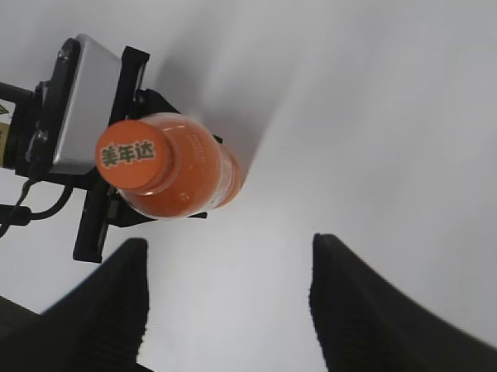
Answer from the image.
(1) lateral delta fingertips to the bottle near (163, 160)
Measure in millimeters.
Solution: 26 millimeters to the left or so.
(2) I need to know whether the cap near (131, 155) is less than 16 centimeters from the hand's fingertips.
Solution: Yep
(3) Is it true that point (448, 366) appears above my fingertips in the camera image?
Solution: Nope.
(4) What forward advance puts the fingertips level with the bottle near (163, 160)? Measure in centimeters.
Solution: I'd say 5.7 centimeters.
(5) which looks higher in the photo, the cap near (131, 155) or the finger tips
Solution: The cap near (131, 155) is higher in the photo.
